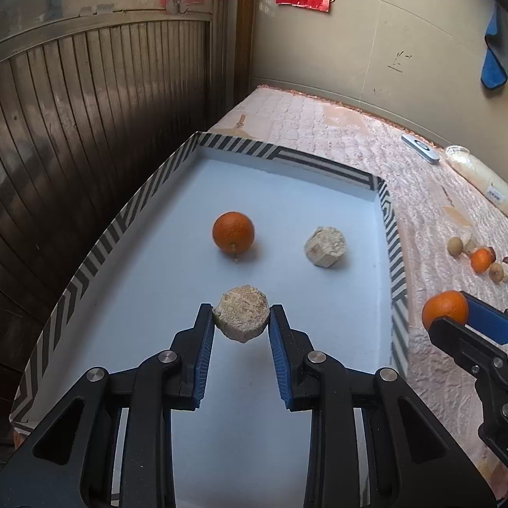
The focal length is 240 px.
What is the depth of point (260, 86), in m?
0.510
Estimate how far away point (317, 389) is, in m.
0.068
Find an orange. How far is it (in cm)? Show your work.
Position in the image: (233, 230)
Edge pixels: (212, 232), (254, 232)
Size in pixels = 254 − 212 = 42 px
Real size ≈ 3.1 cm
Depth = focal length × real size ÷ size in pixels = 240 × 3.1 ÷ 42 = 17.7 cm
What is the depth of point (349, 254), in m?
0.203
